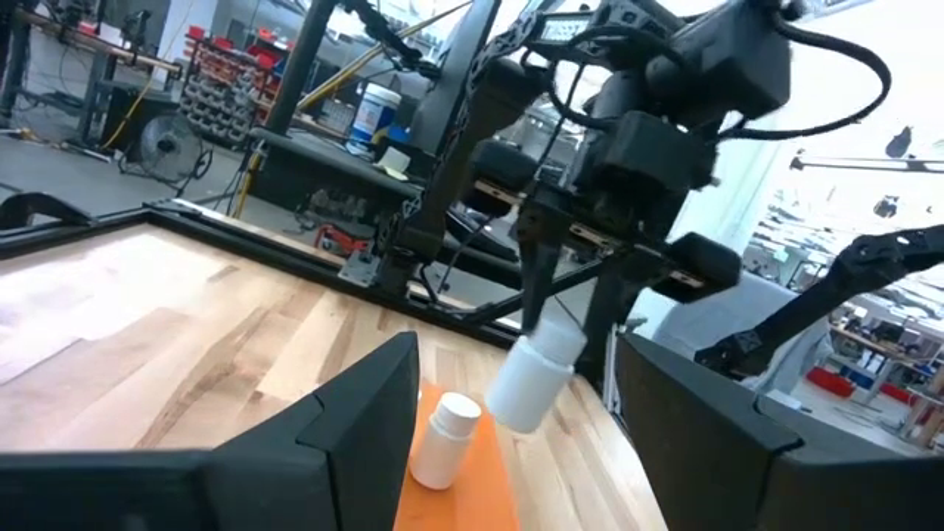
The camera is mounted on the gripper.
(1) how far away is the bottle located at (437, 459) from the gripper's fingertips in x, y and z? use centimetres and camera axes x right, y down, z forward, measuring from the fingertips.
Solution: -4.2, 13.7, 28.4
